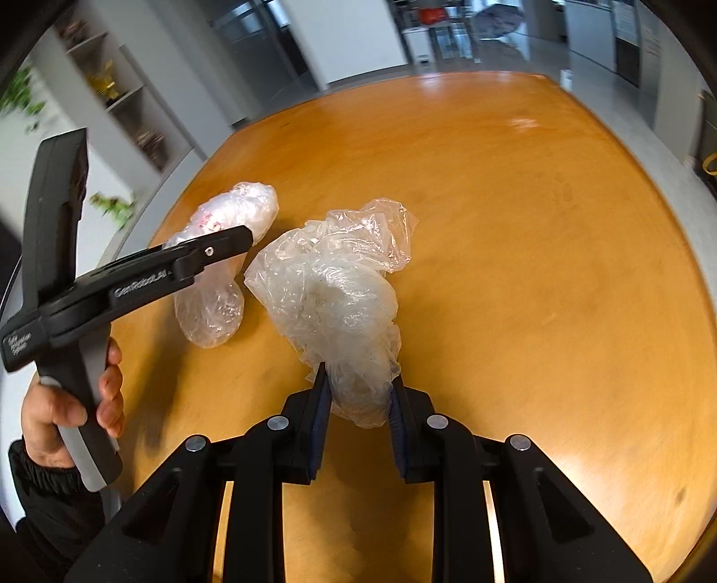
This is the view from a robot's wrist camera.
**Camera distance of the spot at pixel (164, 258)?**
11.0cm

**At what distance from the camera does the spot at pixel (169, 169) appear?**
102.8cm

**is the spot at pixel (481, 410) further away than 20cm from cam**
no

